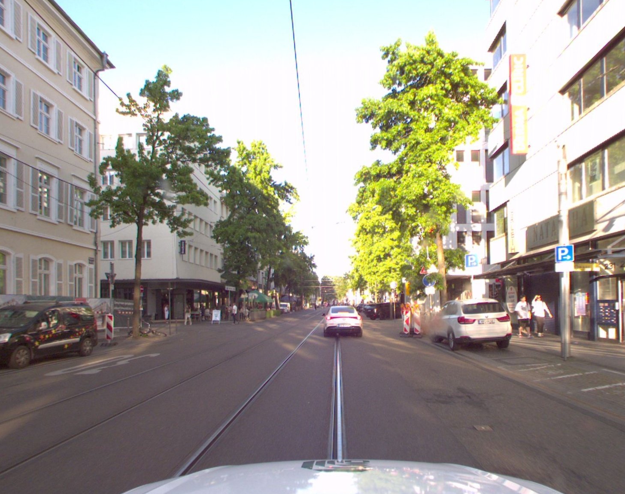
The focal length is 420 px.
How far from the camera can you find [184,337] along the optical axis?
20777 mm

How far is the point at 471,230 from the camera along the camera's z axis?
35263 millimetres

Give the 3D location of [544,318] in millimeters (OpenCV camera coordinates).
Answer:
(9771, 3009, 16859)

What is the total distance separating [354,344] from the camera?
15.4m

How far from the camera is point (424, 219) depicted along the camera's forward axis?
66.9 ft

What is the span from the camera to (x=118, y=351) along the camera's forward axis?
15110 mm

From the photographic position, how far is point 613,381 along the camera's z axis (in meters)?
7.45

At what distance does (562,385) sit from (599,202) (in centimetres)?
905

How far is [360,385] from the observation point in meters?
7.53

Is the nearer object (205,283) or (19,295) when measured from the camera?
(19,295)

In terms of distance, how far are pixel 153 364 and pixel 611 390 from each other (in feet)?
33.9

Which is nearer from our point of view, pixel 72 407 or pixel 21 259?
pixel 72 407

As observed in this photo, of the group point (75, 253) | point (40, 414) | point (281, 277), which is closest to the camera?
point (40, 414)

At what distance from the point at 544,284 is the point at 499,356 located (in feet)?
28.2

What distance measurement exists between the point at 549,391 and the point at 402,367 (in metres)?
3.44

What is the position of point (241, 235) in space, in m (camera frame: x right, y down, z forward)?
(-6.23, -0.84, 37.73)

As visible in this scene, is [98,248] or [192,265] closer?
[98,248]

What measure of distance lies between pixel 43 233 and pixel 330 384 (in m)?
18.9

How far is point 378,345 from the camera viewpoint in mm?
15176

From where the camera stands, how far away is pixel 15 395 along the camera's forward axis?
7391mm

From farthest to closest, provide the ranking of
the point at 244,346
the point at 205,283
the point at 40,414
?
1. the point at 205,283
2. the point at 244,346
3. the point at 40,414

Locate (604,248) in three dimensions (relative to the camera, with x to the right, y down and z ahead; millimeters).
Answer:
(8770, 82, 12175)

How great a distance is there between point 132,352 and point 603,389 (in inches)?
544
